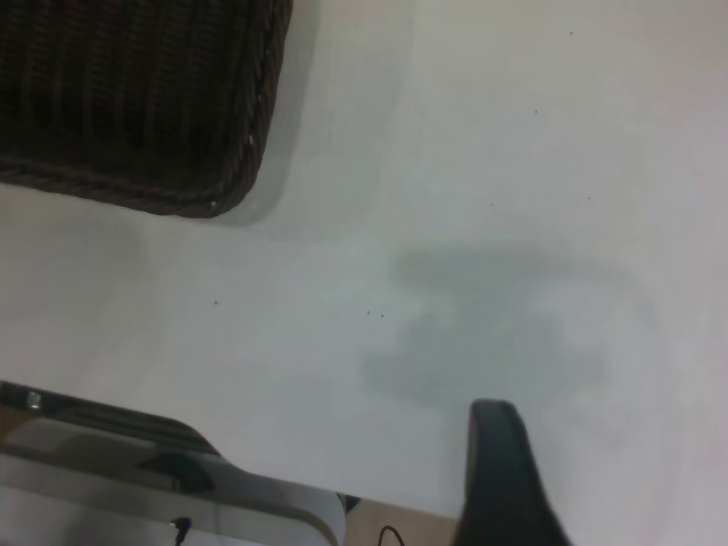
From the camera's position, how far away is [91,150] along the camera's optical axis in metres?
0.43

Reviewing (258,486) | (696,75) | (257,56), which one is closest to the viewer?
(257,56)

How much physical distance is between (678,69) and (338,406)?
32.9 centimetres

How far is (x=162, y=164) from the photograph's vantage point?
470 mm

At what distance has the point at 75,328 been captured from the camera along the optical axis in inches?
19.11

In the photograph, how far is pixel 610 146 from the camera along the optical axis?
47.8 centimetres

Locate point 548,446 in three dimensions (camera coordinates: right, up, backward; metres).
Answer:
(0.132, -0.116, -0.480)

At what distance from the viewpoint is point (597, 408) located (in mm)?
479

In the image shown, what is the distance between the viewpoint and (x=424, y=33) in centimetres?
48.0

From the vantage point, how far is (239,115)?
1.267ft

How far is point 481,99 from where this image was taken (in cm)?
48.0

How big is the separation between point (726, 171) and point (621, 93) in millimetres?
89

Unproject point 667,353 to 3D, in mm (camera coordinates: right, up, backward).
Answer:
(212, -51, -478)

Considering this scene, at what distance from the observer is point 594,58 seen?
47.8 cm

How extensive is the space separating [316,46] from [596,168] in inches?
8.29

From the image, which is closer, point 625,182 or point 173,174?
point 173,174

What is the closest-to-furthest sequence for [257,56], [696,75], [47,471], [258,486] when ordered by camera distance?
[257,56], [696,75], [47,471], [258,486]

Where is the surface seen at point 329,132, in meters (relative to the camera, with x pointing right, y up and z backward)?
(-0.020, 0.102, -0.482)

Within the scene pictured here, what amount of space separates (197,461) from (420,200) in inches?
23.92

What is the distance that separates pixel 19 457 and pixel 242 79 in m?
0.66

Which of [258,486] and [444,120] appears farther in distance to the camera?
[258,486]

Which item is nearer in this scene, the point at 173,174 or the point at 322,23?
the point at 173,174

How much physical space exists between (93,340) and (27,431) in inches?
21.10
